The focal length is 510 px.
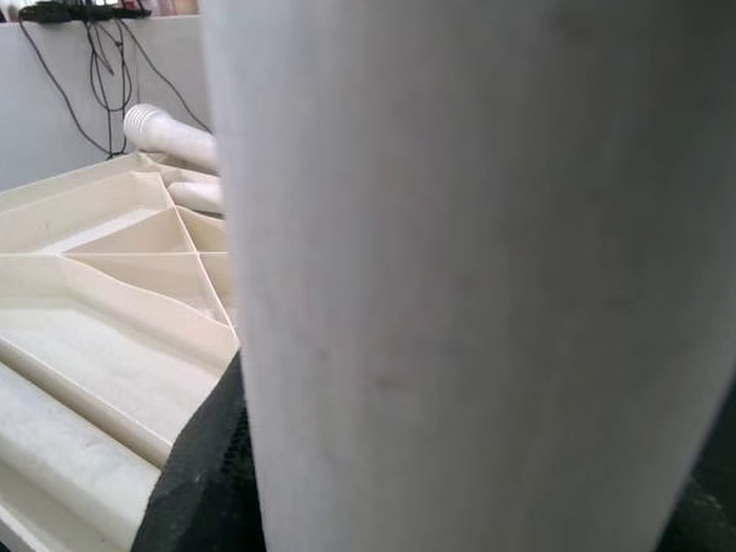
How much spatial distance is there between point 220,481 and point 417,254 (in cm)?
3.9

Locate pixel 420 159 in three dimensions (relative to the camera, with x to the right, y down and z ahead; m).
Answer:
(0.005, -0.010, 0.044)

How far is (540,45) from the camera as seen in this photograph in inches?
1.56

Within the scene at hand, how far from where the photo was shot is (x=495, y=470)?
5.6 cm

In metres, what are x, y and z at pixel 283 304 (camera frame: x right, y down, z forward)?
(-0.009, 0.003, 0.053)

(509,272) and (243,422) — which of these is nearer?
(509,272)

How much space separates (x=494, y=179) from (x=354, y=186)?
1.2cm

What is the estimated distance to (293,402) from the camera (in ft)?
0.186

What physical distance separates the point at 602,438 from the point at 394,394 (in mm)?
24

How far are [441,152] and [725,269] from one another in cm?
3.1

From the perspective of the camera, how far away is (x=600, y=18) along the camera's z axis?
3.9 cm

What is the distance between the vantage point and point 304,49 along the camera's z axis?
0.042 metres

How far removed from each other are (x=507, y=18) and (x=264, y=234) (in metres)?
0.029

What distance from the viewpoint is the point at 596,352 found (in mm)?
51

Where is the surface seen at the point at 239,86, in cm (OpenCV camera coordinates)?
(-1.2, -1.8, 4.6)

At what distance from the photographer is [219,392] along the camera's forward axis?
0.235ft

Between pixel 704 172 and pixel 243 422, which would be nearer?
pixel 704 172

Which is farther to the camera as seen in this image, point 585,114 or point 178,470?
point 178,470

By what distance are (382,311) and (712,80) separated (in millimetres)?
34

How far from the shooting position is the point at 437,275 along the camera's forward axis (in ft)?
0.156

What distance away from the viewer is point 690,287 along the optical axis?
50 millimetres
